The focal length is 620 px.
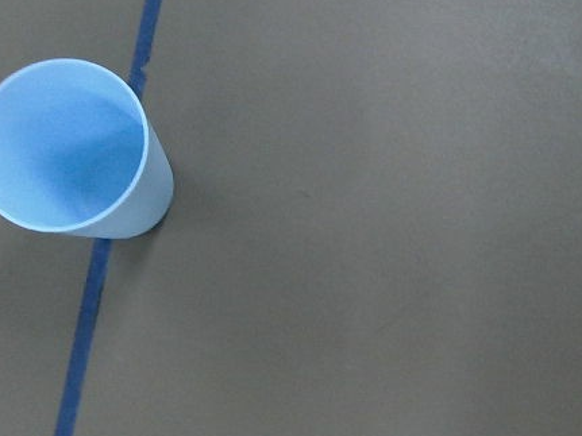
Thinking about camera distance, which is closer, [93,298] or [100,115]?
[100,115]

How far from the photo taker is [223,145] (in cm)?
35.7

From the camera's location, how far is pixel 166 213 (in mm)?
352

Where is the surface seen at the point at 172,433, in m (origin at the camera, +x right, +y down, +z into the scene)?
(-0.062, 0.113, 0.329)

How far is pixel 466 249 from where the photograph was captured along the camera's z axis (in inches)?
13.18

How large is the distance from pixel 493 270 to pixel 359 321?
0.255 ft

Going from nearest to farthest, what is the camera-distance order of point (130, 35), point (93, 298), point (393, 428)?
1. point (393, 428)
2. point (93, 298)
3. point (130, 35)

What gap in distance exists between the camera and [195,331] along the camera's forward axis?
1.110 feet

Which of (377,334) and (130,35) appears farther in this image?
(130,35)

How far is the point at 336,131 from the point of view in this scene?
35.3 centimetres

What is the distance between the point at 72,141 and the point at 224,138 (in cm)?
8.0

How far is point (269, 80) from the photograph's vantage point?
36.2 centimetres

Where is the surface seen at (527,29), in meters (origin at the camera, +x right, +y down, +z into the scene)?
(0.137, -0.110, 0.355)

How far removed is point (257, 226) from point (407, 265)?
0.085 m

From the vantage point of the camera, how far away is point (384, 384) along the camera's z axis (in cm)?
32.5

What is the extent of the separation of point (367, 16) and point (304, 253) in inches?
5.66

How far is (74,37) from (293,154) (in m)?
0.147

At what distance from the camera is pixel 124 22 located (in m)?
0.376

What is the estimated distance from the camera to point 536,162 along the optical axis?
340mm

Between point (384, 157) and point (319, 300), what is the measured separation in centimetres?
8.8

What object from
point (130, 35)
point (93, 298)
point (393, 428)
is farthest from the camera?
point (130, 35)

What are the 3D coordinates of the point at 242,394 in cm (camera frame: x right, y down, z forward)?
(-2.5, 9.3, 33.0)
